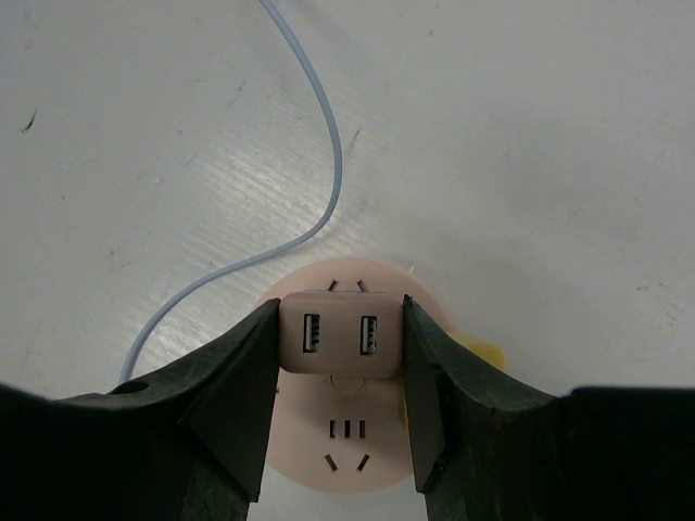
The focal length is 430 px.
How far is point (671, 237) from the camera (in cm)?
21.3
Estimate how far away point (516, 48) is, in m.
0.217
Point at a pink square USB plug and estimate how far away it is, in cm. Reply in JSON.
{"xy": [339, 333], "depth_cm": 13.5}
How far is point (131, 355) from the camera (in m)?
0.210
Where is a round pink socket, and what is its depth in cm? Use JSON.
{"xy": [344, 466], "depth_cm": 18.0}
